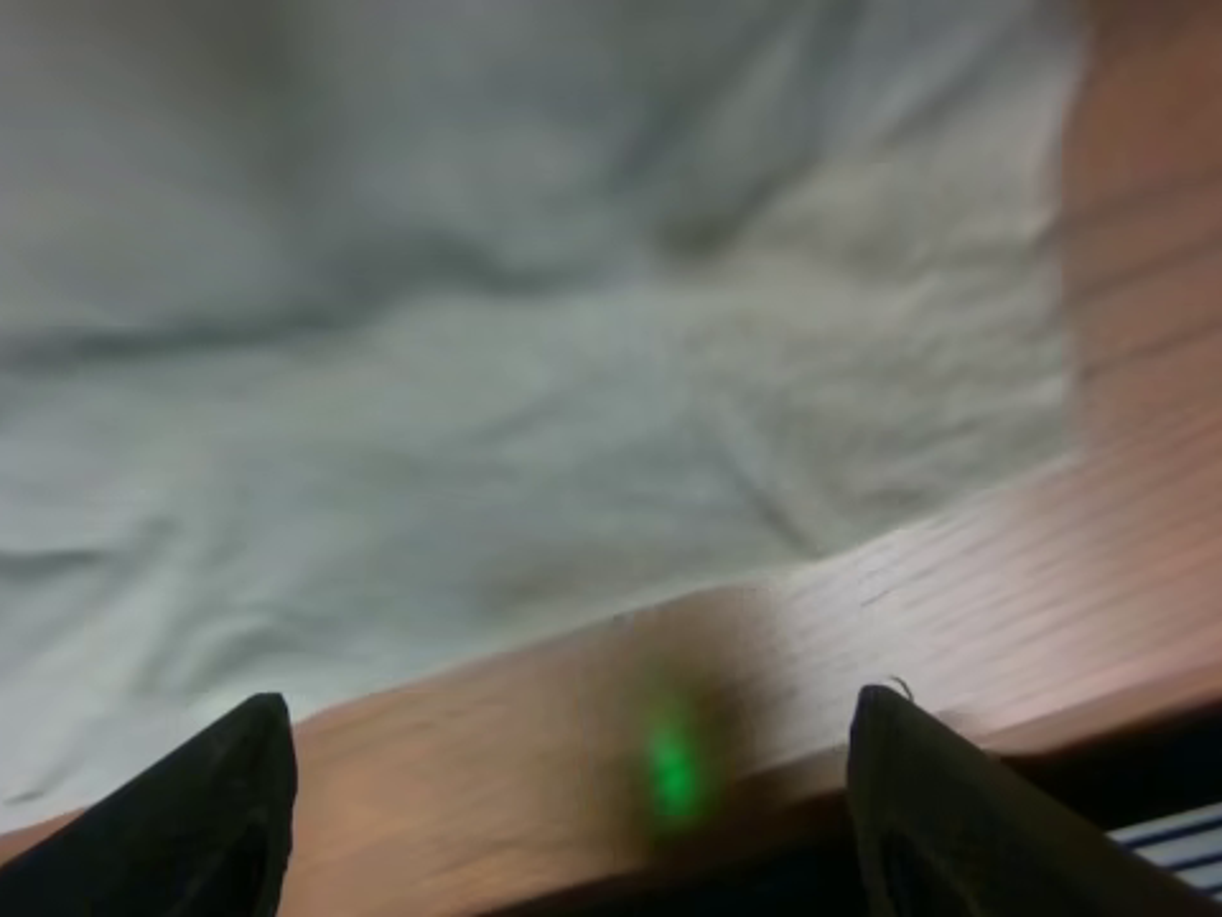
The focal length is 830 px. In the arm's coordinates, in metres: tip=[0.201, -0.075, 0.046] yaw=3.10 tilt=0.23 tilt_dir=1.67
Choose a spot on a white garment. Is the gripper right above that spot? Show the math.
White garment: at (355, 332)
Where the gripper would land: (555, 434)
Error right in the picture ≈ -0.032 m
Error up in the picture ≈ 0.021 m
Picture right, in the arm's axes = (cos(yaw), sin(yaw)) = (cos(3.10), sin(3.10)) = (-0.999, 0.042)
Picture up, in the arm's axes = (-sin(yaw), cos(yaw)) = (-0.042, -0.999)
Move = error right × picture right + error up × picture up = -0.032 × (-0.999, 0.042) + 0.021 × (-0.042, -0.999) = (0.031, -0.022) m
Target = tip + move = (0.201, -0.075) + (0.031, -0.022) = (0.232, -0.097) m
Length of the move = √(0.031² + (-0.022)²) = 0.038 m
Lined up (within 0.02 m)? 0.038 ≥ 0.02, so no
